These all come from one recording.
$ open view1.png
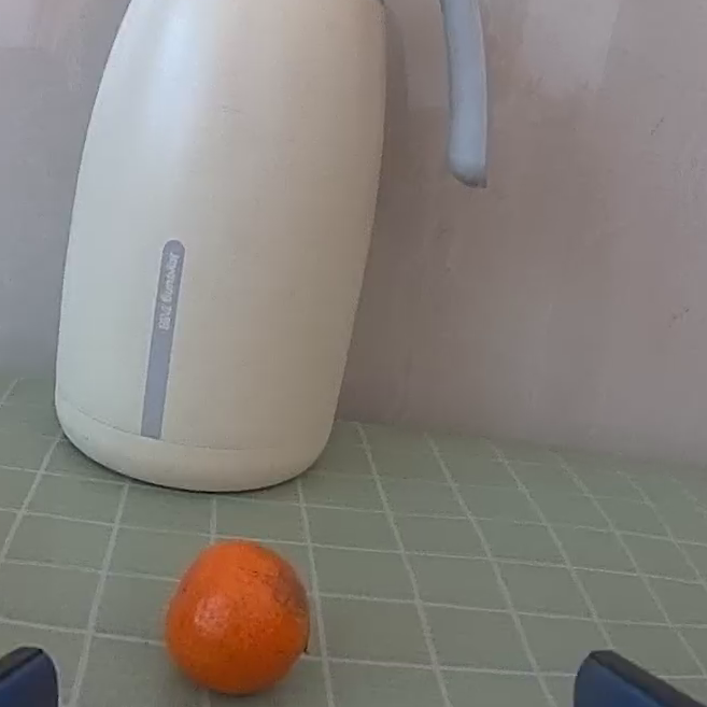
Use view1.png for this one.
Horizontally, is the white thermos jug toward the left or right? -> Left.
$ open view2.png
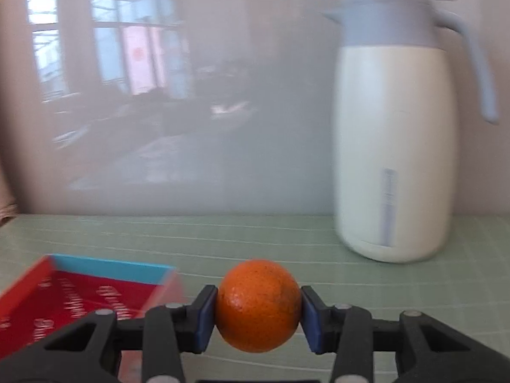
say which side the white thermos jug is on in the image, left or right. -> Right.
